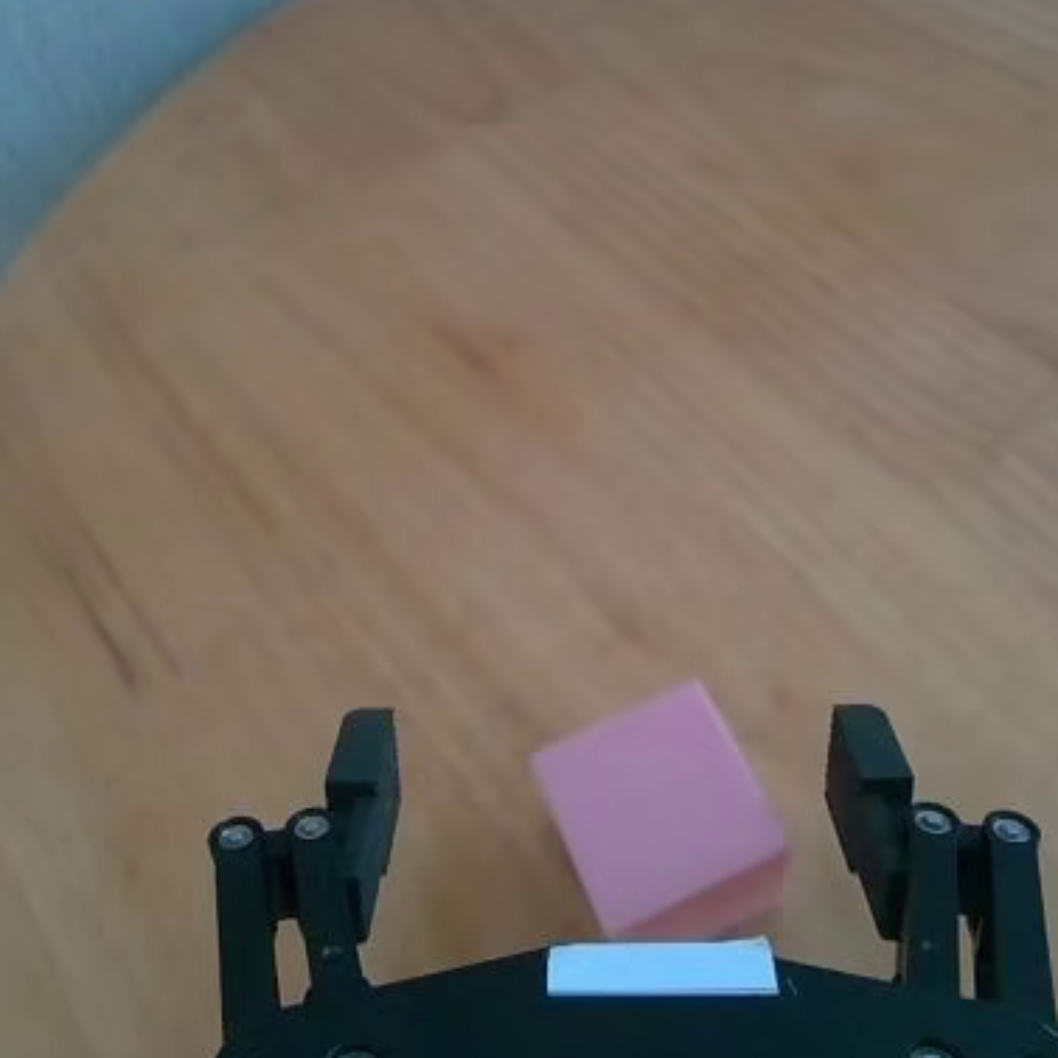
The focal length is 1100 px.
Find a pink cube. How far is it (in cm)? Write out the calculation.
Position in the image: (663, 806)
Opposite edges: (616, 716), (702, 899)
Span in pixels = √((702 - 616)² + (899 - 716)²) = 202 px
True span ≈ 3.0 cm
Distance from the camera = focal length × true span / span in pixels = 1100 × 3.0 / 202 = 16.3 cm
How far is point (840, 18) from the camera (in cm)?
32.3
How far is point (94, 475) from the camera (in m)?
0.259
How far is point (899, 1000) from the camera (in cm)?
11.0
